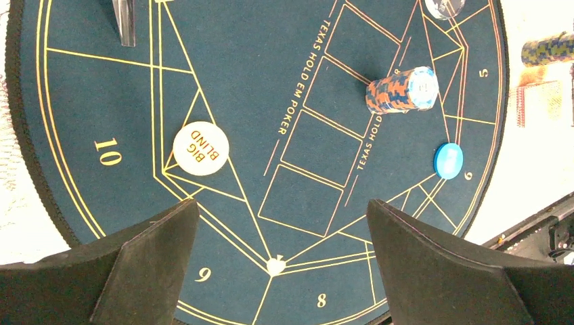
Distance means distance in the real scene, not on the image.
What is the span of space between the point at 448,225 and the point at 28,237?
0.485 meters

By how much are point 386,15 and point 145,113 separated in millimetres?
286

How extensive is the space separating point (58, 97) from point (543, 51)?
1.971 feet

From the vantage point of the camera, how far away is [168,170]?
267 millimetres

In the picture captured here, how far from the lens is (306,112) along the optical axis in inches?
12.36

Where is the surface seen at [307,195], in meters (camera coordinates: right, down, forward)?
(0.022, 0.033, 0.326)

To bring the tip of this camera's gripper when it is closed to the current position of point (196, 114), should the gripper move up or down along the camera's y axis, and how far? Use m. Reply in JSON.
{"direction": "up", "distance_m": 0.067}

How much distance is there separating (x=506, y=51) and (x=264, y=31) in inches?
14.79

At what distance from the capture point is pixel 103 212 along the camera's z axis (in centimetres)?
25.1

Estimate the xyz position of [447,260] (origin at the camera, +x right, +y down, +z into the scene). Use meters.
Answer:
(0.042, 0.025, 0.076)

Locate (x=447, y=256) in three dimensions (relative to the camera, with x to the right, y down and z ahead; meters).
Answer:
(0.042, 0.024, 0.077)

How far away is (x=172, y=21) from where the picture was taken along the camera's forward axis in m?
0.254

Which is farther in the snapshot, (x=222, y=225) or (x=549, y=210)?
(x=549, y=210)

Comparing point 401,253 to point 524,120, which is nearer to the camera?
point 401,253

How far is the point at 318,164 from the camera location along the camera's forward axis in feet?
1.072

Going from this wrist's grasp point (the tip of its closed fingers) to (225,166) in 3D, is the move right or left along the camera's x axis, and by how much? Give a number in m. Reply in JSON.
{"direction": "left", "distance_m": 0.059}

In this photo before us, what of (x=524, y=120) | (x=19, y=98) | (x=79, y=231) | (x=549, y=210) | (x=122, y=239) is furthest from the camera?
(x=549, y=210)

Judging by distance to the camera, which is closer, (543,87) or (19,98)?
(19,98)

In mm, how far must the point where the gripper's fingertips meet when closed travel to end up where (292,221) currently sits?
179

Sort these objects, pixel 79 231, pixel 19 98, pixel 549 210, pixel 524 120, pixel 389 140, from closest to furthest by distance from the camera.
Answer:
1. pixel 19 98
2. pixel 79 231
3. pixel 389 140
4. pixel 524 120
5. pixel 549 210

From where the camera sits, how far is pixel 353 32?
1.065ft

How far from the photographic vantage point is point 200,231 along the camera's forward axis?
0.936ft

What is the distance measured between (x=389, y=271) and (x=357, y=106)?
9.80 inches

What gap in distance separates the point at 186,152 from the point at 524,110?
0.490m

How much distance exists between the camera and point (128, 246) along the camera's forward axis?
8.3cm

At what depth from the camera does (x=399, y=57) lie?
0.353m

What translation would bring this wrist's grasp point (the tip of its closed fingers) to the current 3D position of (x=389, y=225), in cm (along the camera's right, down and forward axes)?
(4.3, 0.6, -3.1)
